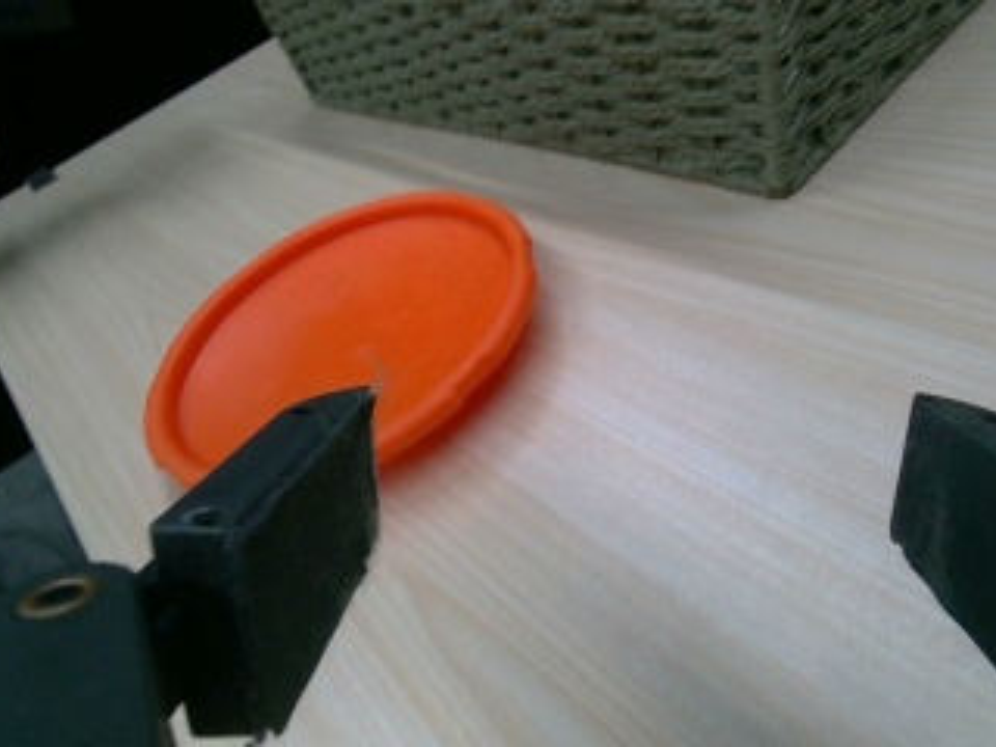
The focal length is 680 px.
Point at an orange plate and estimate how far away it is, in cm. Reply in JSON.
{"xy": [384, 303], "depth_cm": 26.9}
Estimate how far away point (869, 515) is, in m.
0.159
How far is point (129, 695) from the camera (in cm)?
4.9
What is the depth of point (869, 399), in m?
0.180
